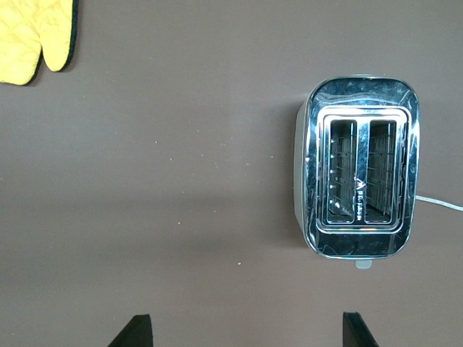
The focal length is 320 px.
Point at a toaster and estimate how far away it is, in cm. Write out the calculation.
Location: (356, 133)
Edge pixels: (351, 259), (359, 75)
Size in the image = √((359 − 351)² + (259 − 75)²) = 184 px
Actual size ≈ 24.5 cm
Depth = focal length × actual size ÷ size in the image = 320 × 24.5 ÷ 184 = 42.6 cm
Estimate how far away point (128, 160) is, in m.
0.608
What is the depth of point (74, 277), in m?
0.641
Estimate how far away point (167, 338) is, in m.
0.660
